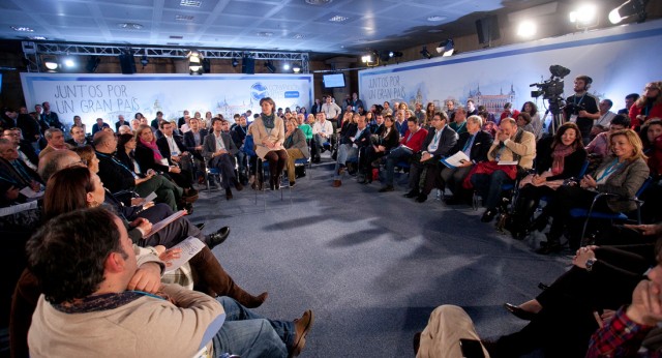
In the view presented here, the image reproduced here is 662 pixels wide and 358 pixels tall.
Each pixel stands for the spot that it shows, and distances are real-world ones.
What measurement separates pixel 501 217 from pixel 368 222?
59.8 inches

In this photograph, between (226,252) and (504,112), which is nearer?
(226,252)

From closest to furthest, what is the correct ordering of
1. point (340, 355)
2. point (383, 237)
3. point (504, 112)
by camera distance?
point (340, 355), point (383, 237), point (504, 112)

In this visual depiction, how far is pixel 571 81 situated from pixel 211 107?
10270 mm

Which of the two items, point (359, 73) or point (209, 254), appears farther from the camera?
point (359, 73)

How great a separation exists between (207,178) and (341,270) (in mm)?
4018

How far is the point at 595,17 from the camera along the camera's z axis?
610cm

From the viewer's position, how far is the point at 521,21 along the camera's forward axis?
7645 millimetres

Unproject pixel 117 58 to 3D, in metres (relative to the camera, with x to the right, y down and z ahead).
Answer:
(-7.93, -4.47, 11.93)

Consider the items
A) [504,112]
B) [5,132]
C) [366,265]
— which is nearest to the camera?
[366,265]

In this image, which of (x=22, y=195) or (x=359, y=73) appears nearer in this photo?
(x=22, y=195)

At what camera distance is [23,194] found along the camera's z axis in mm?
3465

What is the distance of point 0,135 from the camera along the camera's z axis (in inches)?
202

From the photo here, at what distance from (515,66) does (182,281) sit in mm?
7811

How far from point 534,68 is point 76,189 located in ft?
26.2

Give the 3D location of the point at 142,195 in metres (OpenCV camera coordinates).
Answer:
(-2.36, 0.20, 4.02)

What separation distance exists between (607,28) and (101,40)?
39.4 feet

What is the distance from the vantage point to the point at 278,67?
585 inches

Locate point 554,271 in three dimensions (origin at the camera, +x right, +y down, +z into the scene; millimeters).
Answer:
(1918, 793, 2752)

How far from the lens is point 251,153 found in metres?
5.98

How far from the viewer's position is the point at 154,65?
12547mm

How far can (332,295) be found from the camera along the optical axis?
256cm

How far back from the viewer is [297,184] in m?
6.25
